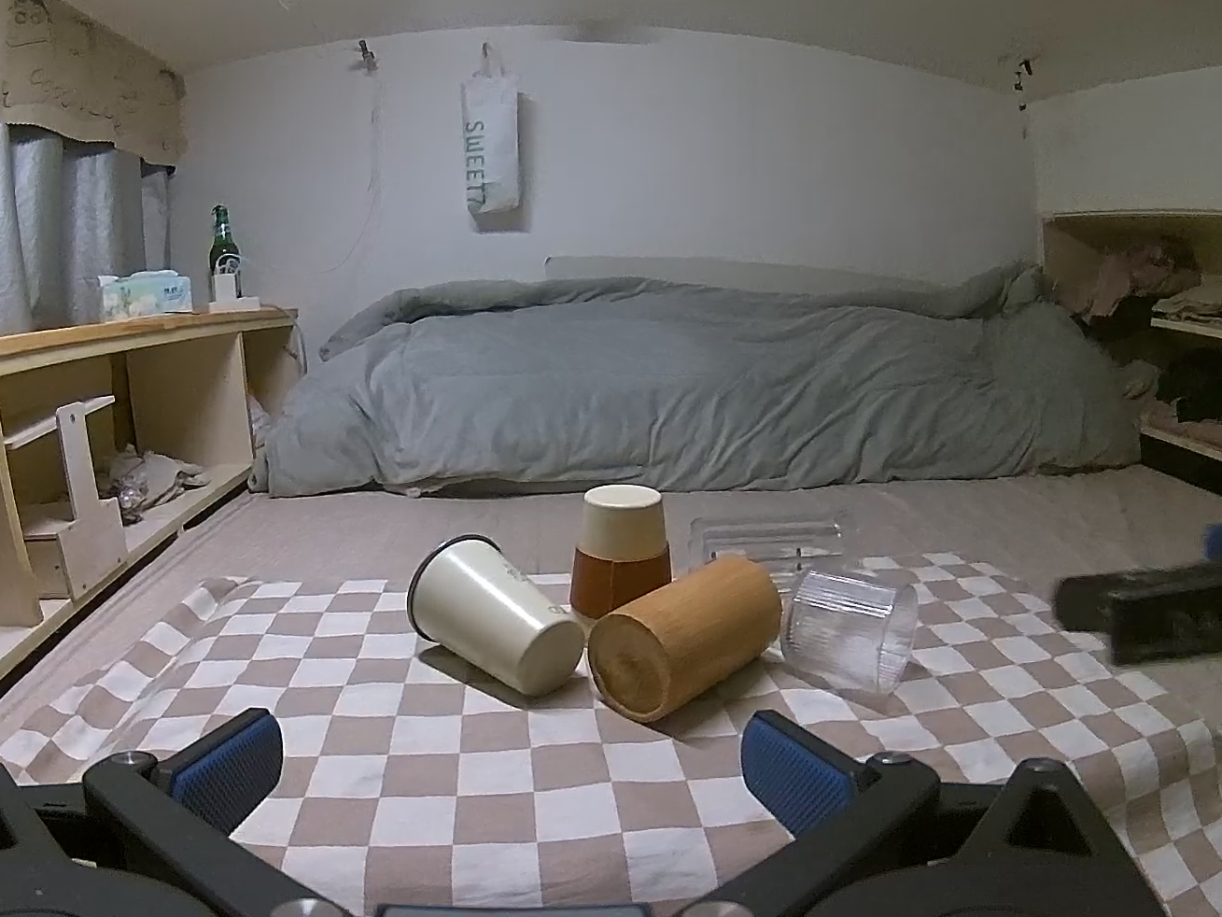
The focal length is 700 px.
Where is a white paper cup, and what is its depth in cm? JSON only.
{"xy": [469, 602], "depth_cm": 44.2}
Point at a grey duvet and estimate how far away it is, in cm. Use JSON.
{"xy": [484, 383], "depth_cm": 114.6}
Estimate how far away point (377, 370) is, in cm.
115.7
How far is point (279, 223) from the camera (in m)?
1.378
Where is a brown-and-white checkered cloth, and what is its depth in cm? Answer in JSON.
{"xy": [422, 787], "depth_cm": 35.0}
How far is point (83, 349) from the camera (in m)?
0.658
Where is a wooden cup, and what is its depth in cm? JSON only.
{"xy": [671, 644], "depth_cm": 37.3}
